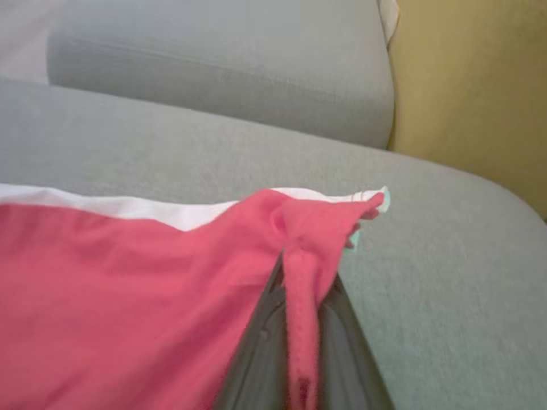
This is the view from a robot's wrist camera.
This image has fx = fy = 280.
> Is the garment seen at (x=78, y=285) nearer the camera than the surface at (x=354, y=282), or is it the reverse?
the garment seen at (x=78, y=285)
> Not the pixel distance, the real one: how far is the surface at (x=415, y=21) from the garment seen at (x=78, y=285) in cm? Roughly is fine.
about 61 centimetres
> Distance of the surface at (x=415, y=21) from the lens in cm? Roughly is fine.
about 49 centimetres
